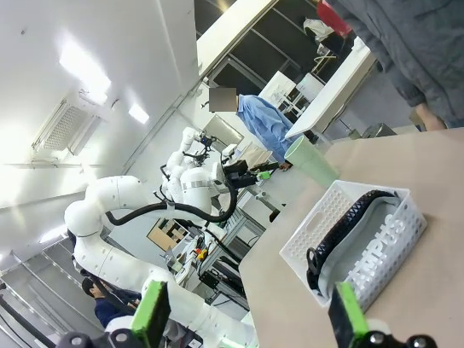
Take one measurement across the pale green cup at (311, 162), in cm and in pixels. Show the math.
True size ~ 7.2 cm
Endpoints: (303, 171), (321, 154)
Size in pixels = sqrt((321 - 303)**2 + (171 - 154)**2) = 25 px
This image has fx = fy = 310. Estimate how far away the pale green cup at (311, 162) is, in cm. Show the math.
Distance from the camera = focal length * true size / size in pixels = 310 * 7.2 / 25 = 89.3 cm
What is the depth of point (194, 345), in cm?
205.2
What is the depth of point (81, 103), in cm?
259.2
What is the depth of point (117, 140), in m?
4.224
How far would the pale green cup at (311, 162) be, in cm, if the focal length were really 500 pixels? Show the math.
Distance from the camera = focal length * true size / size in pixels = 500 * 7.2 / 25 = 144.0 cm
